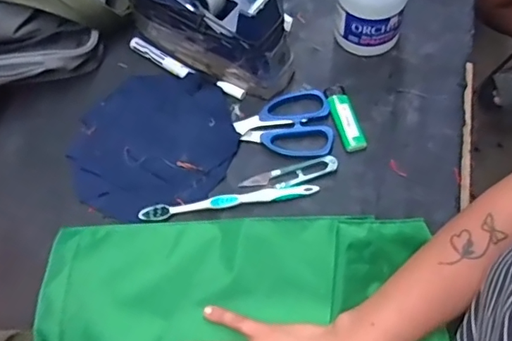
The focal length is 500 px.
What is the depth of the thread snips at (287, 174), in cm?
52.2
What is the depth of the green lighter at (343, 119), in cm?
55.1
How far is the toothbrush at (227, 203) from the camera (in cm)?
50.7
